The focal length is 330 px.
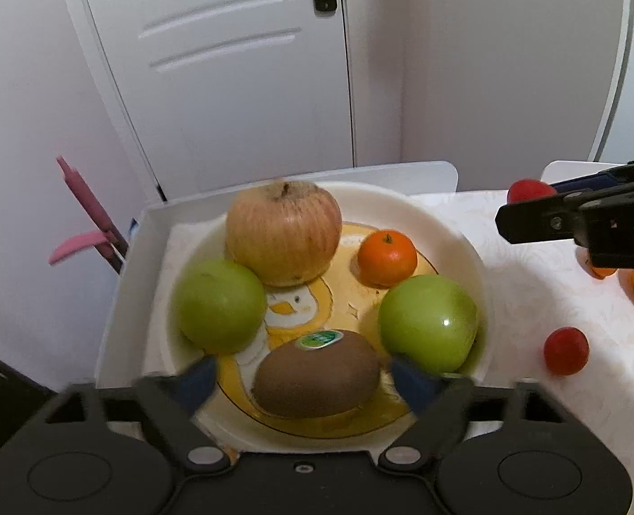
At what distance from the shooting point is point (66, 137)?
691mm

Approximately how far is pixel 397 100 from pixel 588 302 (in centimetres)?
106.2

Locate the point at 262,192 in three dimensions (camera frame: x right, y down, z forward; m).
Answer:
(-0.033, -0.039, 0.197)

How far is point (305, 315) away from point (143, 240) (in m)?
0.142

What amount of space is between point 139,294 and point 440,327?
0.645 ft

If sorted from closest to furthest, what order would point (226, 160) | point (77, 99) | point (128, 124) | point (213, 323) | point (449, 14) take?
1. point (213, 323)
2. point (449, 14)
3. point (77, 99)
4. point (128, 124)
5. point (226, 160)

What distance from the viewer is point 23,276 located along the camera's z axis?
1.652ft

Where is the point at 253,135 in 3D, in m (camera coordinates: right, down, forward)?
(-0.220, -0.435, 1.113)

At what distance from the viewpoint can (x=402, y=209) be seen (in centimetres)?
23.9

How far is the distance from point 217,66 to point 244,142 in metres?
0.301

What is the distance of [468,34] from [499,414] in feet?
2.552

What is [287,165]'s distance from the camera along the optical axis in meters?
1.229

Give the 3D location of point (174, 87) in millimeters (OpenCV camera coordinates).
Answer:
(-454, -564, 923)

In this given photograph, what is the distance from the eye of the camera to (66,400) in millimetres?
70

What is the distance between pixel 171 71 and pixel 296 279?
1.018m

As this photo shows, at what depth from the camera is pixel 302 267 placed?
0.643 ft

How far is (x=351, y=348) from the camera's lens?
144 mm

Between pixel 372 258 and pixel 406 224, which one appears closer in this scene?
pixel 372 258

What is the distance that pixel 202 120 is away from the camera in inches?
40.69

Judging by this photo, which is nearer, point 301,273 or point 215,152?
point 301,273

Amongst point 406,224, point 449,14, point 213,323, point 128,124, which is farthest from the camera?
point 128,124

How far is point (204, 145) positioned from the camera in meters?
1.106

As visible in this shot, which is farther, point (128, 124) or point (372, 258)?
point (128, 124)
